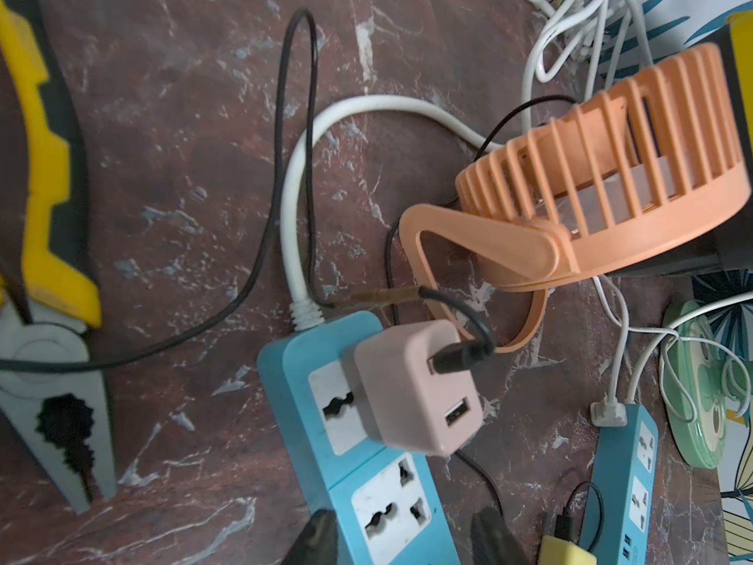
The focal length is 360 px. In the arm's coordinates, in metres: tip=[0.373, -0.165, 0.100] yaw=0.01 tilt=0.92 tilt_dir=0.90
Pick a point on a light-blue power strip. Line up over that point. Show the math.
Light-blue power strip: at (297, 354)
Where the gripper would land: (294, 478)
Error right in the image: about -0.009 m
Error up in the image: about 0.045 m
Image right, in the arm's axes = (cos(yaw), sin(yaw)) = (cos(0.01), sin(0.01)) = (1.000, 0.010)
Image up, in the arm's axes = (-sin(yaw), cos(yaw)) = (-0.010, 1.000)
Move = error right * image right + error up * image up = -0.009 * (1.000, 0.010) + 0.045 * (-0.010, 1.000) = (-0.009, 0.045) m
New position = tip + move = (0.373, -0.165) + (-0.009, 0.045) = (0.364, -0.120) m
Length of the move = sqrt((-0.009)^2 + 0.045^2) = 0.046 m
Lined up to begin with (within 0.02 m)? 0.046 >= 0.02, so no
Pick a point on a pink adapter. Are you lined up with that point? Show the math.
Pink adapter: at (416, 387)
Where the gripper would land: (294, 478)
Error right in the image: about 0.012 m
Error up in the image: about 0.033 m
Image right, in the arm's axes = (cos(yaw), sin(yaw)) = (cos(0.01), sin(0.01)) = (1.000, 0.010)
Image up, in the arm's axes = (-sin(yaw), cos(yaw)) = (-0.010, 1.000)
Move = error right * image right + error up * image up = 0.012 * (1.000, 0.010) + 0.033 * (-0.010, 1.000) = (0.012, 0.033) m
New position = tip + move = (0.373, -0.165) + (0.012, 0.033) = (0.385, -0.132) m
Length of the move = sqrt(0.012^2 + 0.033^2) = 0.035 m
Lined up (within 0.02 m)? 0.035 >= 0.02, so no
